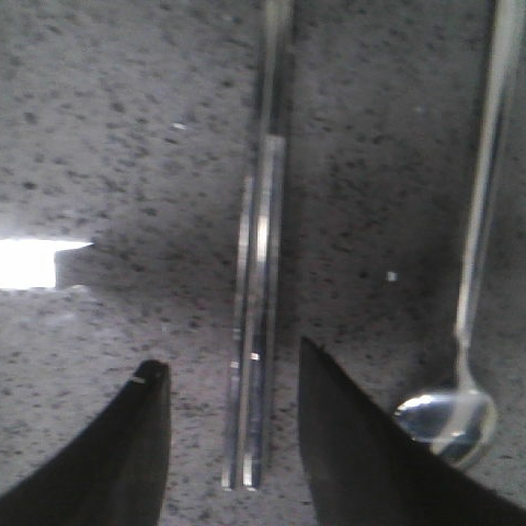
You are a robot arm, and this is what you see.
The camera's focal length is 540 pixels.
Taken left-right from the claw, the spoon is located 7.1 cm right.
The axial distance from the jaws to the spoon is 5.2 cm.
